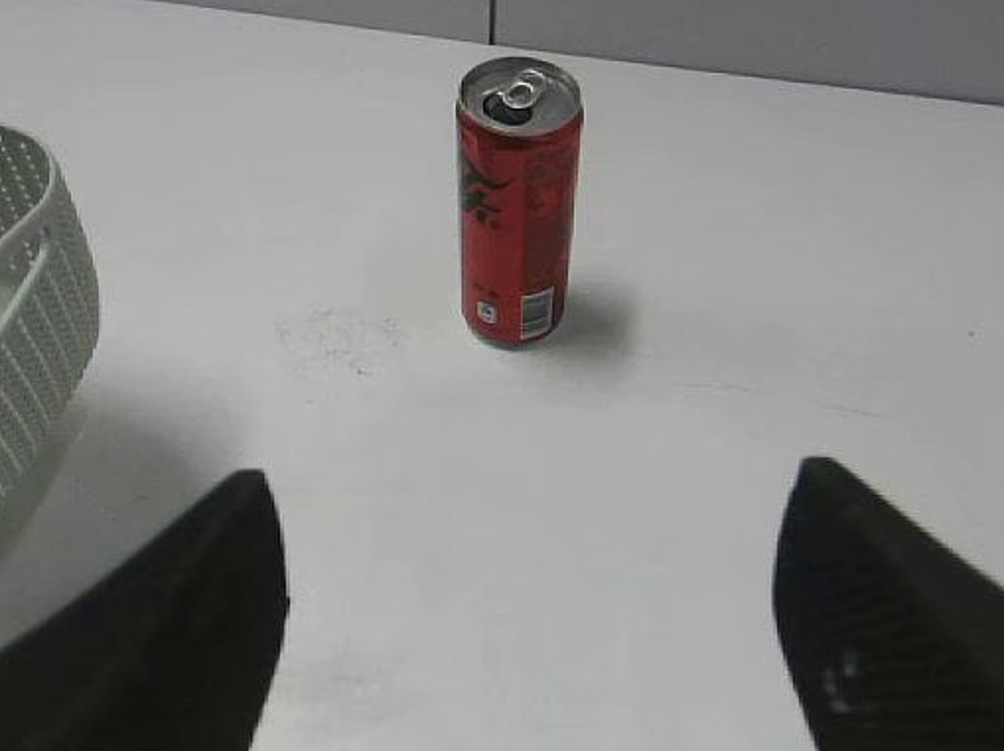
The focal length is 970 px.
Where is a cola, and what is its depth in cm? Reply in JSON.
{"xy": [517, 205], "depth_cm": 42.3}
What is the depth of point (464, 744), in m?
0.373
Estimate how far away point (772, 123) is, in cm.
62.7
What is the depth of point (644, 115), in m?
0.629
